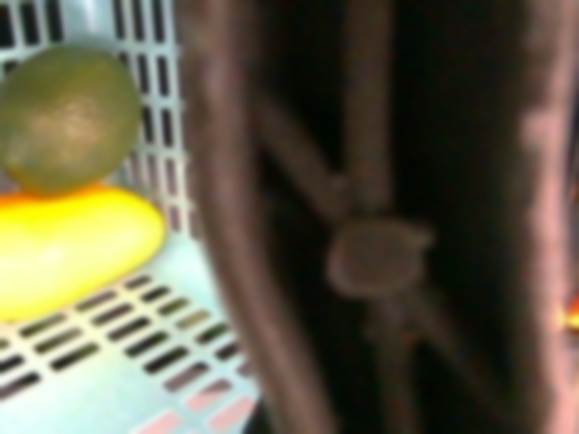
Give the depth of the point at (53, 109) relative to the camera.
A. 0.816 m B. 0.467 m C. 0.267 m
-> C.
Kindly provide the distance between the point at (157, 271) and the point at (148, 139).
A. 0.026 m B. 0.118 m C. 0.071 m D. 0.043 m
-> C.
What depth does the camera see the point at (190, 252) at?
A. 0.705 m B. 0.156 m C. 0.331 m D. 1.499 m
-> C.
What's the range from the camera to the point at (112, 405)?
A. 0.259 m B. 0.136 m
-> A.
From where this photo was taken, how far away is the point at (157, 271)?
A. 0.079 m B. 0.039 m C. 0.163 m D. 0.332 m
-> D.
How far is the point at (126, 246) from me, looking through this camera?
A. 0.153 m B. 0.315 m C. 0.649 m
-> B.
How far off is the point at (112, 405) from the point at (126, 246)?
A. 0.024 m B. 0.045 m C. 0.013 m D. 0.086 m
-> D.
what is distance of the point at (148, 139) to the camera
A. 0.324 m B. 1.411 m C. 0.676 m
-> A.
